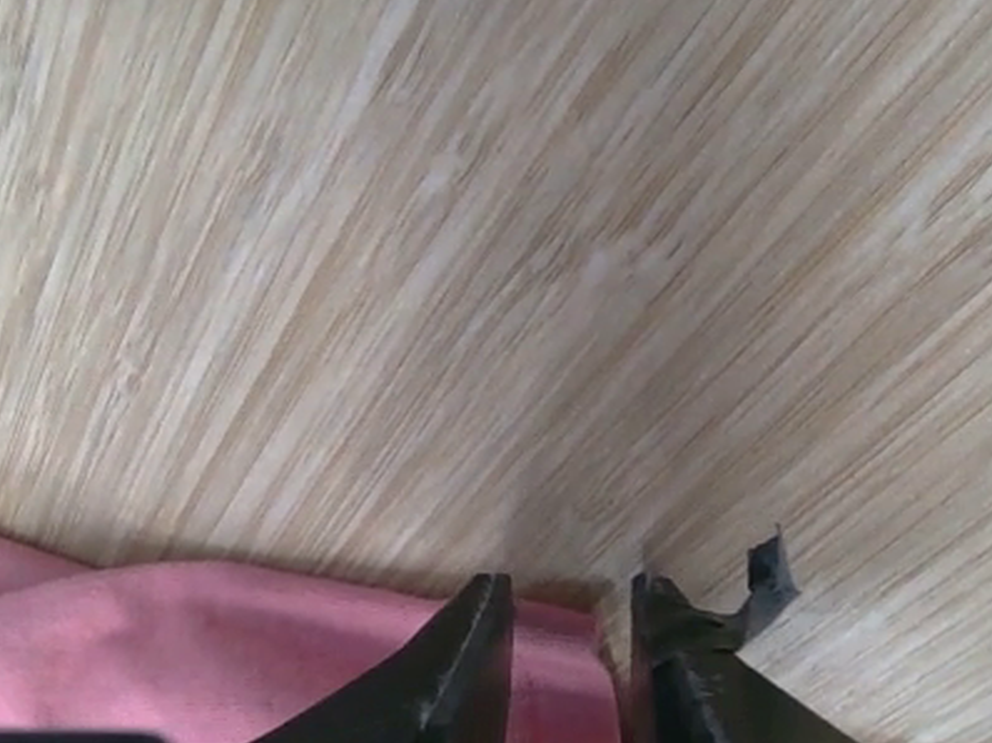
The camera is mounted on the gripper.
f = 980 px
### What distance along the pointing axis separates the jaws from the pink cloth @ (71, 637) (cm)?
0.9 cm

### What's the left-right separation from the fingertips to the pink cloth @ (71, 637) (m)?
left 0.090 m

